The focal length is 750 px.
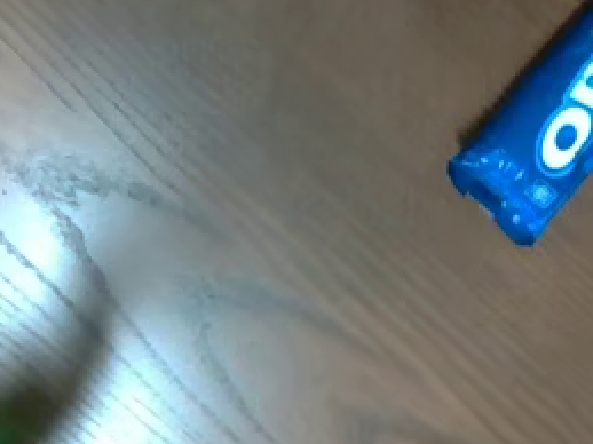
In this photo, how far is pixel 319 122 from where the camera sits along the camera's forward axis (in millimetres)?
363

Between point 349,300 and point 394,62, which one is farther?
point 349,300

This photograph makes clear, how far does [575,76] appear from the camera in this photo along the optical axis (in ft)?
1.099

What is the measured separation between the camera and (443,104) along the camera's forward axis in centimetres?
36.3

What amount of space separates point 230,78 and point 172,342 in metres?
0.139

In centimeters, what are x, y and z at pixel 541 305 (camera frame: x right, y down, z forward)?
(12.5, 4.2, 39.0)

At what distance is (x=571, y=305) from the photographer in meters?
0.391

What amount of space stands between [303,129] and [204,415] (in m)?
0.160

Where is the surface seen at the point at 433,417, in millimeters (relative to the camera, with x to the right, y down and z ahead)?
(72, 102, 404)

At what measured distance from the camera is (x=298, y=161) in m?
0.367

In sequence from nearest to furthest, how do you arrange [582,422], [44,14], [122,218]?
[44,14] → [122,218] → [582,422]

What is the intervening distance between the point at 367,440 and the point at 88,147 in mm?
211

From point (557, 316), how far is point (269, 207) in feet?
0.521

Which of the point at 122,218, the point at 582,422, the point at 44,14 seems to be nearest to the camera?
the point at 44,14

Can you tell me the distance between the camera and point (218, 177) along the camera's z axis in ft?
1.208

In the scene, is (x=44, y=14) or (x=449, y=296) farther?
(x=449, y=296)

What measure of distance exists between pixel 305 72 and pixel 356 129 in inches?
1.47

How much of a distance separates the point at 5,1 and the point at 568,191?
28.4cm

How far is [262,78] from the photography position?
0.357m

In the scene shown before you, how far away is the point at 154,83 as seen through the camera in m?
0.356

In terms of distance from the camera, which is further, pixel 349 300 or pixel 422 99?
pixel 349 300

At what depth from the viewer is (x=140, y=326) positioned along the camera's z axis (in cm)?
38.6

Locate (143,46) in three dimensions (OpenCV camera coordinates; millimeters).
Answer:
(-74, -85, 351)
